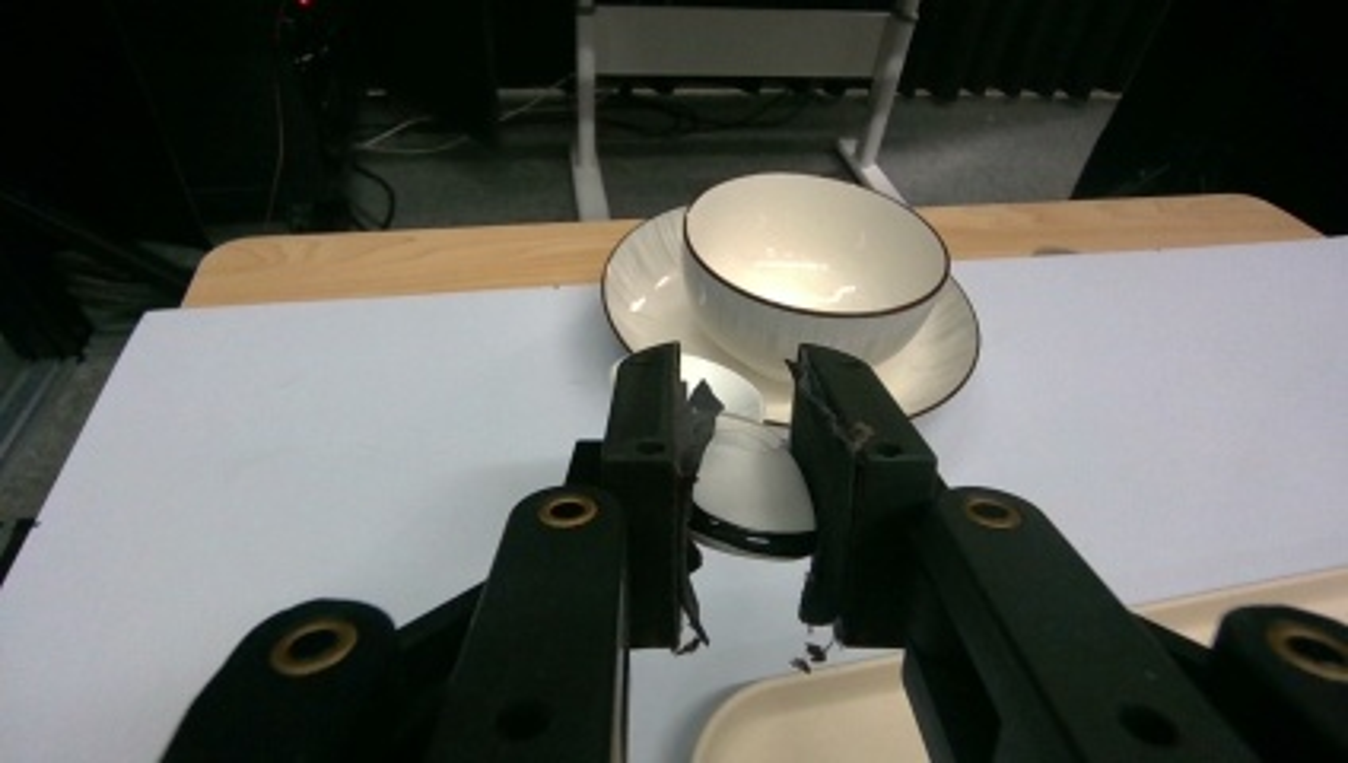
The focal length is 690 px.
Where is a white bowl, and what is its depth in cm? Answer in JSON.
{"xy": [815, 262], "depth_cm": 34.5}
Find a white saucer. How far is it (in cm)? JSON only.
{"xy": [923, 373], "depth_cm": 31.6}
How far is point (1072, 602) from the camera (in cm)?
5.9
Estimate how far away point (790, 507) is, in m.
0.094
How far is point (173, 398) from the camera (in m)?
0.296
